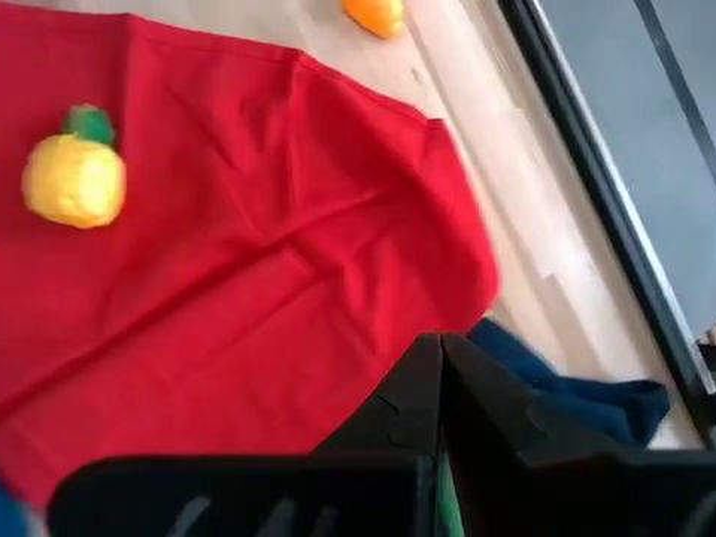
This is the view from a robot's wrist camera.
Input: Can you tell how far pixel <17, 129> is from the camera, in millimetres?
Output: That's 324 millimetres.
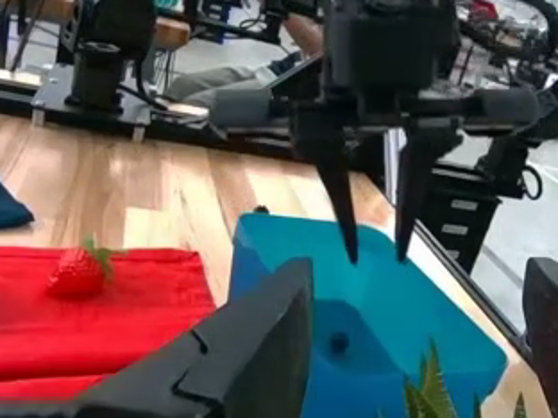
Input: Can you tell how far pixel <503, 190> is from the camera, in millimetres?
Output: That's 900 millimetres.
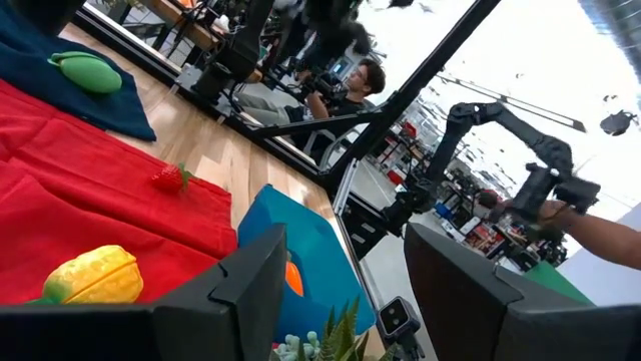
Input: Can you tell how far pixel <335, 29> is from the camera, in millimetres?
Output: That's 450 millimetres.
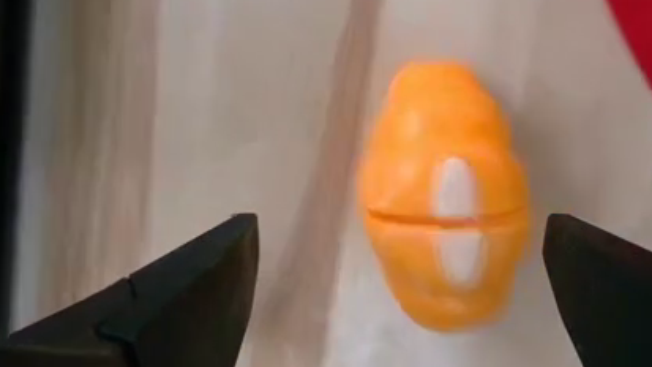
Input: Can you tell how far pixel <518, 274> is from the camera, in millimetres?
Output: That's 152 millimetres.
